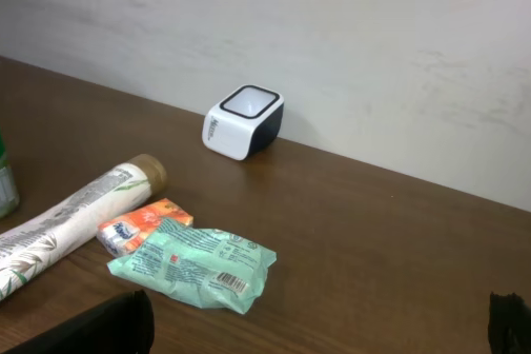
[request] Which way should the gripper move sideways to back away from the cream tube, right or left, from the camera's view?
[reply] right
[request] To push the cream tube off the nearer of the photo's left and right edges, which side of it do I poke, right or left?
[reply] right
